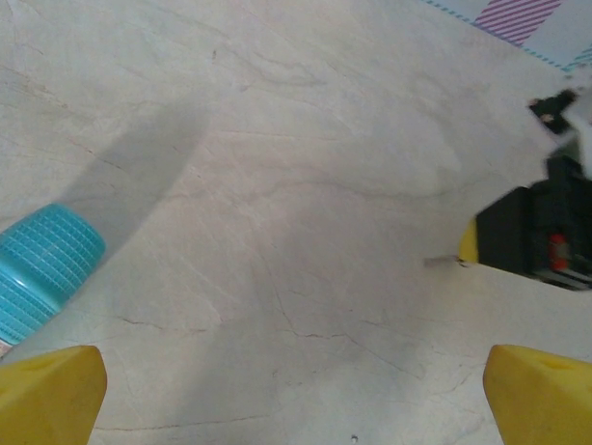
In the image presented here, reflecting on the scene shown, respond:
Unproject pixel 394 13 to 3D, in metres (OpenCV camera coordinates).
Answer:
(0.122, -0.257, 0.464)

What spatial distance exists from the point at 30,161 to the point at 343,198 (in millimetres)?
214

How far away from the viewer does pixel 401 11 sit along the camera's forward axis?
18.58 inches

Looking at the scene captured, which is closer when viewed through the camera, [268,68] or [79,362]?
[79,362]

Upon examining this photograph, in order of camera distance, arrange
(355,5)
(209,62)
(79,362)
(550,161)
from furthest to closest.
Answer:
(355,5) → (209,62) → (550,161) → (79,362)

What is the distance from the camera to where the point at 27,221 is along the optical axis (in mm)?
174

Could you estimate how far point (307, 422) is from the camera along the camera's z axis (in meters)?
0.217

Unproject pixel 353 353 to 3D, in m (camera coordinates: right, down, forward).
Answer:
(0.037, 0.085, 0.246)

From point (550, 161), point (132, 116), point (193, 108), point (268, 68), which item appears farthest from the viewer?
point (268, 68)

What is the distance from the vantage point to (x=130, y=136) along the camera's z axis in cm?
26.0

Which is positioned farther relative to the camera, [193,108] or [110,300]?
[193,108]

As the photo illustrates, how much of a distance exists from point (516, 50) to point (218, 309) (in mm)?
557

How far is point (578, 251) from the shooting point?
7.75 inches

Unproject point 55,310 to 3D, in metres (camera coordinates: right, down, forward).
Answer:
(-0.112, 0.041, 0.174)

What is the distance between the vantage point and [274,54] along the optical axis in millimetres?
351

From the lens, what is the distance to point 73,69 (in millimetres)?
268

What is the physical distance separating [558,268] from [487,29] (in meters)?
0.497

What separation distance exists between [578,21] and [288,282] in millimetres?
594

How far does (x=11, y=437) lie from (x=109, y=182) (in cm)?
20.0

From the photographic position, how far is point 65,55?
10.65 inches

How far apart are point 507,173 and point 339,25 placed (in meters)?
0.238

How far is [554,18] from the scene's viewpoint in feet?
1.768

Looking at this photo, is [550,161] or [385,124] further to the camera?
[385,124]
